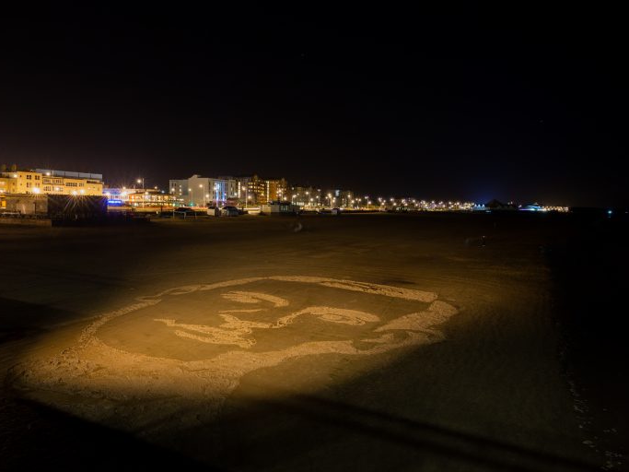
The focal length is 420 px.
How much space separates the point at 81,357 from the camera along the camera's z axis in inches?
248

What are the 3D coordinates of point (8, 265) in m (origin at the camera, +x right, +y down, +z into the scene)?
(-11.06, 1.09, 14.72)

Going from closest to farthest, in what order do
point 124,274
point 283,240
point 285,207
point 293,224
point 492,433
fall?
1. point 492,433
2. point 124,274
3. point 283,240
4. point 293,224
5. point 285,207

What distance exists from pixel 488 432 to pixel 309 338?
12.0 feet

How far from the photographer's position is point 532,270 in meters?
17.7

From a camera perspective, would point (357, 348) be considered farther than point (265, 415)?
Yes

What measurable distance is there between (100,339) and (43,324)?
1861mm

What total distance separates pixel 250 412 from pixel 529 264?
18447 mm

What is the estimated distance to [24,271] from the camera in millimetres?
13727

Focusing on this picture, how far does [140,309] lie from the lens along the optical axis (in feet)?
30.8

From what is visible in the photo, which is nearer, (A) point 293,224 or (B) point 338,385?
(B) point 338,385

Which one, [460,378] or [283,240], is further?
[283,240]

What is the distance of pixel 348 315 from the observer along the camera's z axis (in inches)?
370

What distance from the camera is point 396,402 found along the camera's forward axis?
17.1 ft

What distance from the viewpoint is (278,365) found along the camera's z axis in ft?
20.5

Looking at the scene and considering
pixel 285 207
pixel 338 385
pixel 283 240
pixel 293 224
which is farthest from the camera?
pixel 285 207

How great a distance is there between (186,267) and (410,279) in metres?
8.21

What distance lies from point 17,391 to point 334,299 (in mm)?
7272

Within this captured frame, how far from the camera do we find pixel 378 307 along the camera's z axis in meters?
10.3

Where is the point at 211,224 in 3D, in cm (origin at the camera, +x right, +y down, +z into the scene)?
(-1109, -122, 4438)

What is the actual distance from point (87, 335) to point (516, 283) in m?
13.0

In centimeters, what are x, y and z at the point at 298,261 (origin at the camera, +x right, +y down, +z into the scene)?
(-69, 111, 1811)

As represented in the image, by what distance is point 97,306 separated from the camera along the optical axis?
9.50 metres
